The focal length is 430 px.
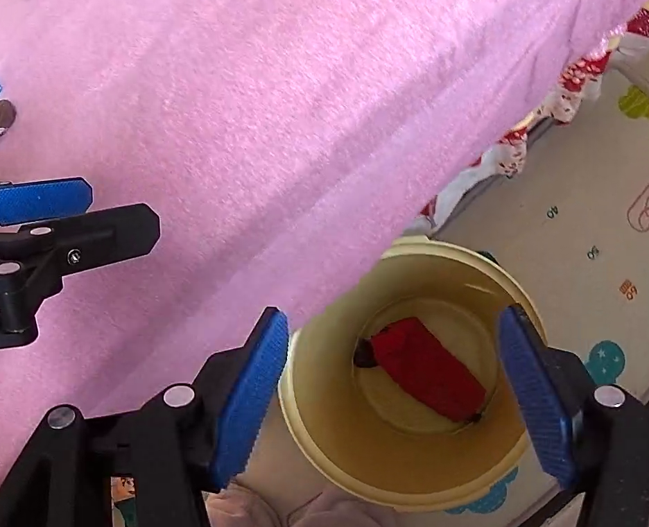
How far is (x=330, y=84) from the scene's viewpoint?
0.766 feet

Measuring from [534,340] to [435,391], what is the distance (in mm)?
566

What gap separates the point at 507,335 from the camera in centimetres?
10.7

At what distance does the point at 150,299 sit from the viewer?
0.848ft

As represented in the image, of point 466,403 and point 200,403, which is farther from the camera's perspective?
point 466,403

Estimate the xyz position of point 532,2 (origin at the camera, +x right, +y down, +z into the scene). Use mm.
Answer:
(148, -189, 240)

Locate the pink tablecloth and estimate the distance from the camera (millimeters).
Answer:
(288, 16), 231 millimeters

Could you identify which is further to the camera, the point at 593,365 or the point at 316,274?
the point at 593,365

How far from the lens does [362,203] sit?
32.9cm

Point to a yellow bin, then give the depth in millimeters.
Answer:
(412, 474), 459 millimeters

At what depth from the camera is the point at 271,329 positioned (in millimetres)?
113

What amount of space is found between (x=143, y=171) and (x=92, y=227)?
129 millimetres

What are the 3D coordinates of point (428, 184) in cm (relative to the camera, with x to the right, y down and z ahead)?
(8.7, -6.7, 34.7)

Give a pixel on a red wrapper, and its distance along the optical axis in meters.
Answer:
(426,373), 0.628 meters

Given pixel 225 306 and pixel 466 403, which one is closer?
pixel 225 306

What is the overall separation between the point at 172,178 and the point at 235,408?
18.8 centimetres

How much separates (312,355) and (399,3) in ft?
1.326

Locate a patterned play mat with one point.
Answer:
[635, 238]

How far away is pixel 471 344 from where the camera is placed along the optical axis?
63.3 centimetres

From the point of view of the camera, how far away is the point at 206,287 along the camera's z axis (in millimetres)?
279

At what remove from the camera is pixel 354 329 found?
645 millimetres
